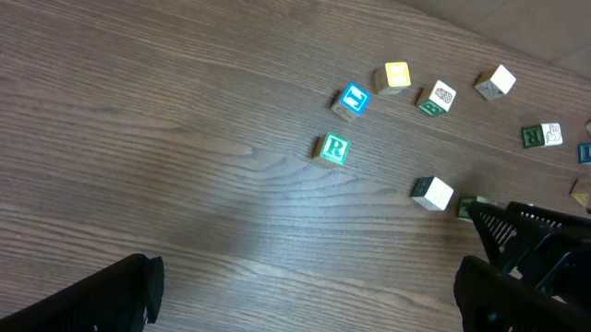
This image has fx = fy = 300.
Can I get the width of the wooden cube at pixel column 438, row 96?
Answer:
My estimate is 4.0 centimeters.
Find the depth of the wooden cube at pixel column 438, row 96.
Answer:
Approximately 37.2 centimeters.
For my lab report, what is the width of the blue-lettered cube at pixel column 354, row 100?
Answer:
Maybe 3.2 centimeters.
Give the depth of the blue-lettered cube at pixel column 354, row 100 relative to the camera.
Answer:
Roughly 34.5 centimeters.
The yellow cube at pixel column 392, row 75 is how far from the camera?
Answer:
Close to 36.0 centimeters.
